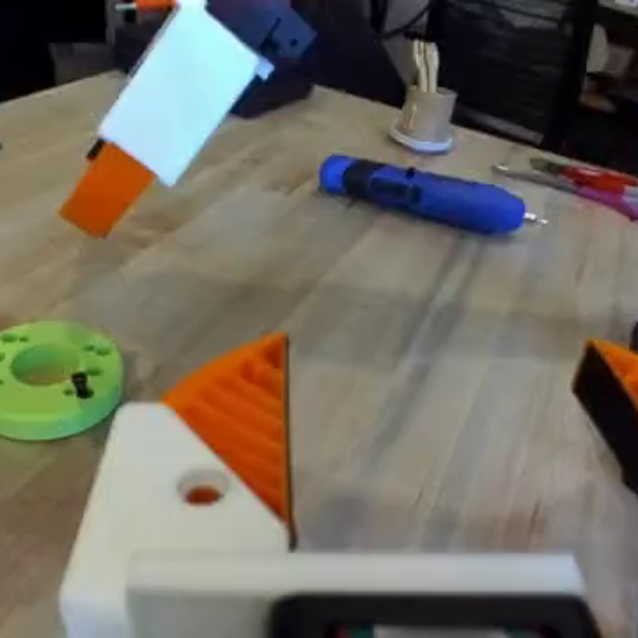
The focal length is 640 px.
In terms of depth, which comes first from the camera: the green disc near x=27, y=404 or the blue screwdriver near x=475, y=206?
The green disc is the nearer one.
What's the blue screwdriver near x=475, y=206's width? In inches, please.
About 1.7 in across.
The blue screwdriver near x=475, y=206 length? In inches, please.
Roughly 9.6 in.
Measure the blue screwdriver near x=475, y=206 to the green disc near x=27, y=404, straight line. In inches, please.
Approximately 17.7 in.
